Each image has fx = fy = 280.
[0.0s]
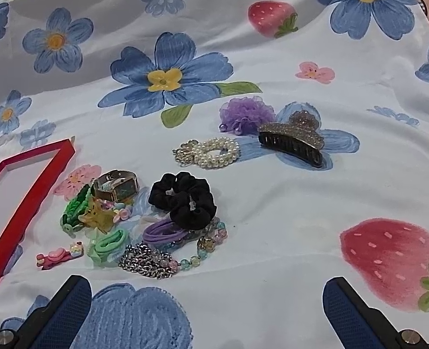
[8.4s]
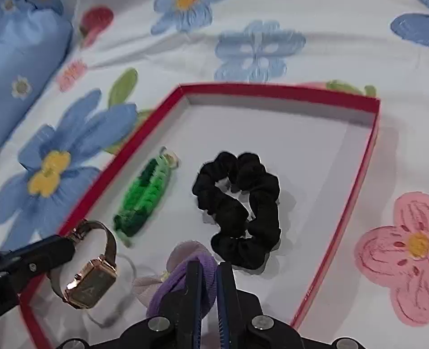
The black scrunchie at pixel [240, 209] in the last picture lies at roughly 17.2 cm from the camera.
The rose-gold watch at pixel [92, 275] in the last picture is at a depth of 14.9 cm.
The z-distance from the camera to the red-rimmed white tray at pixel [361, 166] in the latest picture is 14.7 cm.
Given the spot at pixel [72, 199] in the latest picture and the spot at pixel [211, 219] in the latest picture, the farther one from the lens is the spot at pixel [72, 199] in the latest picture.
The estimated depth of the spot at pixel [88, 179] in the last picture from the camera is 27.8 cm.
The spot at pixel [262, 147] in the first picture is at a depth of 35.7 cm.
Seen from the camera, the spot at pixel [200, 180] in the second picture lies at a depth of 20.5 cm.
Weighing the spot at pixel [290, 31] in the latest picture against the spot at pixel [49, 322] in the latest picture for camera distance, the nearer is the spot at pixel [49, 322] in the latest picture.
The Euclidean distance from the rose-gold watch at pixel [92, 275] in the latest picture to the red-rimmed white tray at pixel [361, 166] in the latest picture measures 17.4 cm.
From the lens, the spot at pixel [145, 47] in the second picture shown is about 38.0 cm away.
